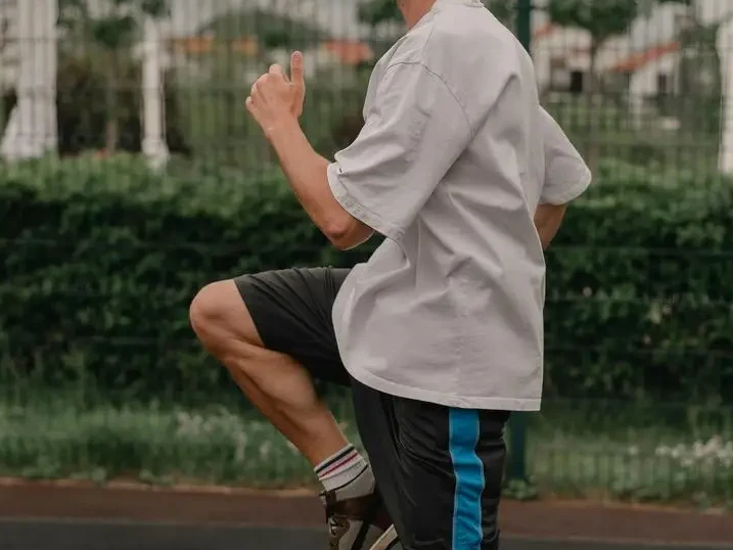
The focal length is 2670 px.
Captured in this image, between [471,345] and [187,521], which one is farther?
[187,521]

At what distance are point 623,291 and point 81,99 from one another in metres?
2.22

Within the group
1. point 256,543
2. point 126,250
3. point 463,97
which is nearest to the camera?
point 463,97

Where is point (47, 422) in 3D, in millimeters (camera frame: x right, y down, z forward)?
(-1274, 590, 10656)

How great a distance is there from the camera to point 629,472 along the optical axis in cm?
991

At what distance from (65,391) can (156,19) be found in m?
1.62

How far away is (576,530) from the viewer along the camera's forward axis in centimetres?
911

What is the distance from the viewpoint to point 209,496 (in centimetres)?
986

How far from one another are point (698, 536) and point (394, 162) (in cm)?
438

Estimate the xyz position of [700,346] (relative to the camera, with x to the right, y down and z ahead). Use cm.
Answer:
(126, 27, 1007)

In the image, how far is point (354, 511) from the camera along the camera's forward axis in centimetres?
611

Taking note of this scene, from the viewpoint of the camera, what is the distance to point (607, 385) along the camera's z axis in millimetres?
9969

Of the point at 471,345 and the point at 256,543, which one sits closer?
the point at 471,345

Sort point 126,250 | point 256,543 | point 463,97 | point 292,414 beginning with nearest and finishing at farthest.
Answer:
1. point 463,97
2. point 292,414
3. point 256,543
4. point 126,250

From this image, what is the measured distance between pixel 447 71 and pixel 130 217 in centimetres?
585

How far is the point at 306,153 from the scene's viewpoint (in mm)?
5098

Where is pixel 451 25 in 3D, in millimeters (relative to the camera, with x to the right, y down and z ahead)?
(158, -464, 4957)

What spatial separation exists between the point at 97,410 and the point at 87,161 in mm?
1005

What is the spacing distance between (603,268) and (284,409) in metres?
4.08

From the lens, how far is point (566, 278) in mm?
10070

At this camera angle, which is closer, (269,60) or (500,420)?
(500,420)

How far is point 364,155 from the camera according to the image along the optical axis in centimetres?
493

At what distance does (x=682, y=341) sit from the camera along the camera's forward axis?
10047mm
